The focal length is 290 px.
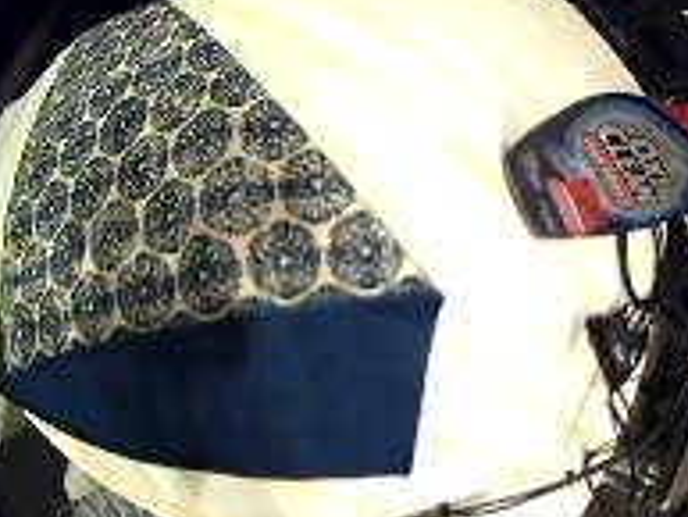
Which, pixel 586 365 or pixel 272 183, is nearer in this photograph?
pixel 272 183

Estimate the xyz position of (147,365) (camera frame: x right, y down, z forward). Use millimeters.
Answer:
(-108, 51, 129)

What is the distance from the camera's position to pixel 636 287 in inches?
9.71

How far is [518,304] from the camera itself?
0.661 feet

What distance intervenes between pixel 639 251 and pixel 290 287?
0.434 m

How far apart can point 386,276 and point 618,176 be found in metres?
0.165

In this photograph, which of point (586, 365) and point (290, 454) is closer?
point (290, 454)

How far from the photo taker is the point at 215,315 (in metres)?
0.145

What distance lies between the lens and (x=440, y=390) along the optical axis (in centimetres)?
18.0

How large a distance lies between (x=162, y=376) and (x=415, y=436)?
0.160m

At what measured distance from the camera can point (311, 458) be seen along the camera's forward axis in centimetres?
14.7

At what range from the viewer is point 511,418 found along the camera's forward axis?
194 mm

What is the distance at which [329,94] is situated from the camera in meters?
0.184

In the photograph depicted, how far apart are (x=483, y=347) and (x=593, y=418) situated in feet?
0.769

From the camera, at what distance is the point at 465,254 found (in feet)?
0.636

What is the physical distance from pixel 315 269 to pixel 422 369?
90mm

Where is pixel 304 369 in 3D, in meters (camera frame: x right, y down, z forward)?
(-0.023, 0.060, 0.153)

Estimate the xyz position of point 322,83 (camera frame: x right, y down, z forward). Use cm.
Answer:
(-2.0, -12.2, 18.4)

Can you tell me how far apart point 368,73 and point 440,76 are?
6.4cm

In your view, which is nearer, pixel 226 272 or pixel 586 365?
pixel 226 272

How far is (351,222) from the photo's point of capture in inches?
6.64
